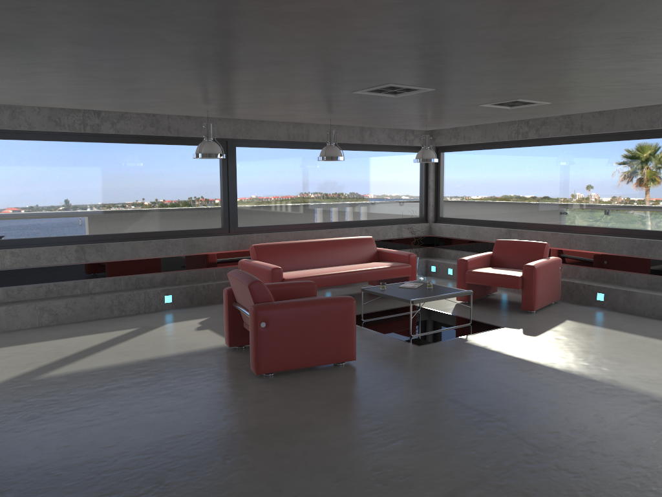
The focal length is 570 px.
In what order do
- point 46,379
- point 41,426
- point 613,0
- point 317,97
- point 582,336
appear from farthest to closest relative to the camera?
point 582,336
point 317,97
point 46,379
point 41,426
point 613,0

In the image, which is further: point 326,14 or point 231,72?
point 231,72

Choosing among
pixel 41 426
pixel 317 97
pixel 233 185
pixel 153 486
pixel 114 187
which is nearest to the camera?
pixel 153 486

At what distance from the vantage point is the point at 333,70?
4.48m

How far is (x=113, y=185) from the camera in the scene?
26.3ft

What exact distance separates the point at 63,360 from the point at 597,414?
4974mm

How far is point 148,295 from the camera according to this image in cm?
797

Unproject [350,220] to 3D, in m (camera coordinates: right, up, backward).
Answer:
(0.36, 0.51, -10.40)

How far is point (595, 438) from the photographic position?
3974 millimetres

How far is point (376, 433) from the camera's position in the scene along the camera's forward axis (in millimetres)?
4070

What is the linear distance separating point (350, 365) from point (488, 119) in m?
4.34

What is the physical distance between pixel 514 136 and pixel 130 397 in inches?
291

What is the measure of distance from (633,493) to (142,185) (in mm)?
7057

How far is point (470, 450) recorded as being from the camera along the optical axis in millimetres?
3814

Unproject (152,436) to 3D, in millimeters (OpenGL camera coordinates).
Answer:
(-1260, -1328, -4055)

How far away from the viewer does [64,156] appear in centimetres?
763

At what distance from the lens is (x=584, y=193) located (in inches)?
346

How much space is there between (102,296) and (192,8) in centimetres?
563

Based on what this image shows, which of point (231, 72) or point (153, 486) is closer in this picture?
point (153, 486)

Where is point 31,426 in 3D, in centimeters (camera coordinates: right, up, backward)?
(-222, -131, -424)

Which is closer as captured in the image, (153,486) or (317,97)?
(153,486)

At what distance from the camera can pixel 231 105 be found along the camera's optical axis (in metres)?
6.45

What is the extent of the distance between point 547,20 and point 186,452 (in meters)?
3.43
